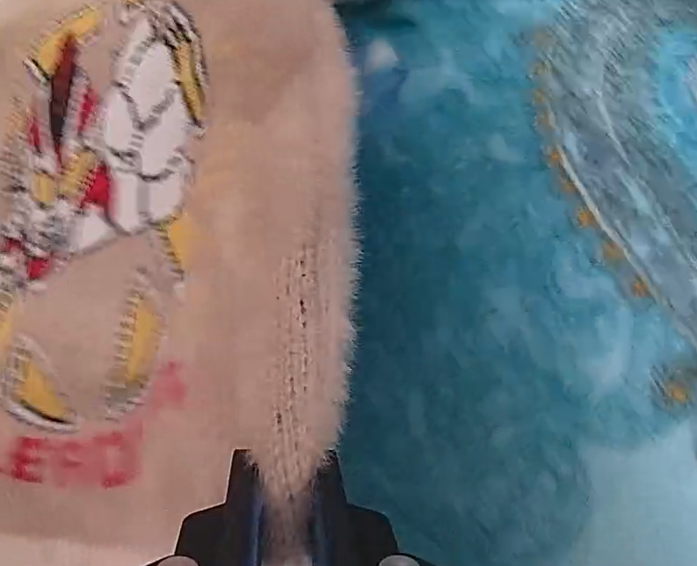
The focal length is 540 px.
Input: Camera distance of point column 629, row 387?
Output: ~14.4 centimetres
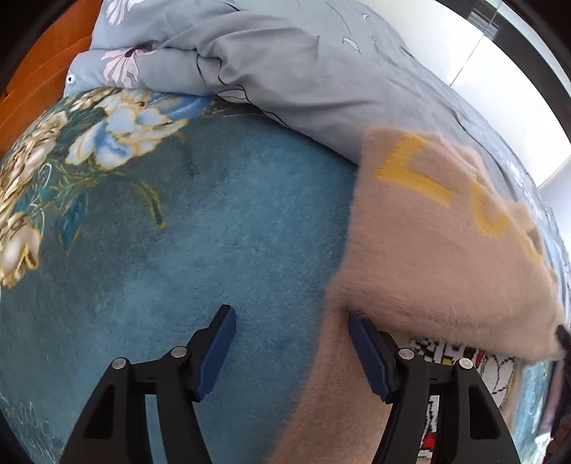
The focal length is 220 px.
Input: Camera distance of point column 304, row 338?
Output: ~14.2 centimetres
